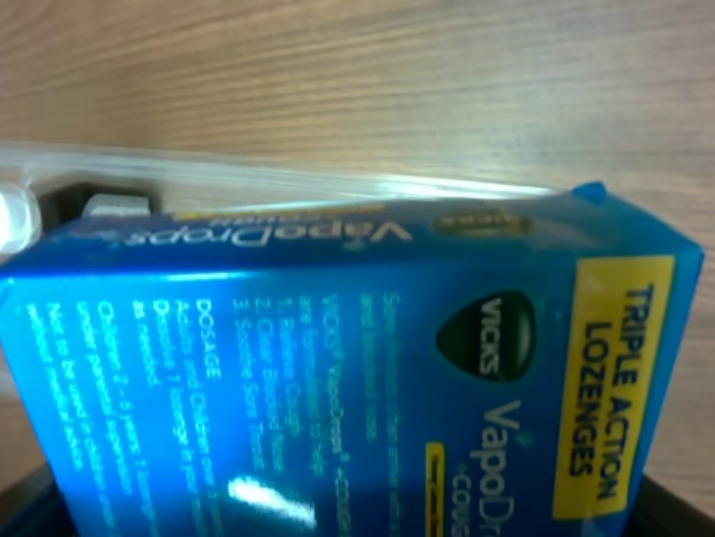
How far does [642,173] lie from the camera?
272 millimetres

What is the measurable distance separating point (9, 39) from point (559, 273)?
0.450 meters

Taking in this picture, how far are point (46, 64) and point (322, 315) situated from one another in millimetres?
403

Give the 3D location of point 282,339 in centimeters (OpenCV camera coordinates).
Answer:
(-0.8, 0.8, 5.4)

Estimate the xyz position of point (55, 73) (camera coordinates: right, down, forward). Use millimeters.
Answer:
(-224, -144, 345)

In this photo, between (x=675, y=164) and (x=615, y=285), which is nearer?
(x=615, y=285)

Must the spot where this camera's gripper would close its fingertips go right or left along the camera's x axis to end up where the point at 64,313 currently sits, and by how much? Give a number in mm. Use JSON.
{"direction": "left", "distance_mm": 29}

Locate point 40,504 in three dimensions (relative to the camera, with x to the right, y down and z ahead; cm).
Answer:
(-4.0, 3.0, 5.9)

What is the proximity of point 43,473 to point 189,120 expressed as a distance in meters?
0.301

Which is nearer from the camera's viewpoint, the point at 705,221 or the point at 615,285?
the point at 615,285

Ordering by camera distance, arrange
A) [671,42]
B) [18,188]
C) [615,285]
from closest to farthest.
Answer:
[615,285] → [18,188] → [671,42]

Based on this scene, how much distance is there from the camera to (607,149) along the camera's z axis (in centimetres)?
27.5

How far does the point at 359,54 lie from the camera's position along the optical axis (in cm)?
29.8

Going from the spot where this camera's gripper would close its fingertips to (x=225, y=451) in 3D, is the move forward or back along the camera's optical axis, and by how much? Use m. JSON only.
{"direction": "back", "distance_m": 0.035}

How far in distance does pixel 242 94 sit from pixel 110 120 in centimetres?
10.4

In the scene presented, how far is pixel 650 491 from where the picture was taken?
65 mm

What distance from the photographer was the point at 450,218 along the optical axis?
0.197ft

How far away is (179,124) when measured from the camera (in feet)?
1.077

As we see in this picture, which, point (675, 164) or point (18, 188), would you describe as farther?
point (675, 164)

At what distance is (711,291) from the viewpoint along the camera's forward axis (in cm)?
27.1

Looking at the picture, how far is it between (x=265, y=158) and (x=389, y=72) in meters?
0.096

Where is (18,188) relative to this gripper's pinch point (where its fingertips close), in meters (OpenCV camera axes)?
(-0.168, -0.075, 0.142)

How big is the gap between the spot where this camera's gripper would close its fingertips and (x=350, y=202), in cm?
22.7

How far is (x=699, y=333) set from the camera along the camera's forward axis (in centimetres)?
27.4

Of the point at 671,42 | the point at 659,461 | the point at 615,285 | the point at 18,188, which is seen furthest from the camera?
the point at 659,461

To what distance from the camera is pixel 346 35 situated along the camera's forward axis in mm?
299

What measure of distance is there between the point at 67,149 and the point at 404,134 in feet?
0.821
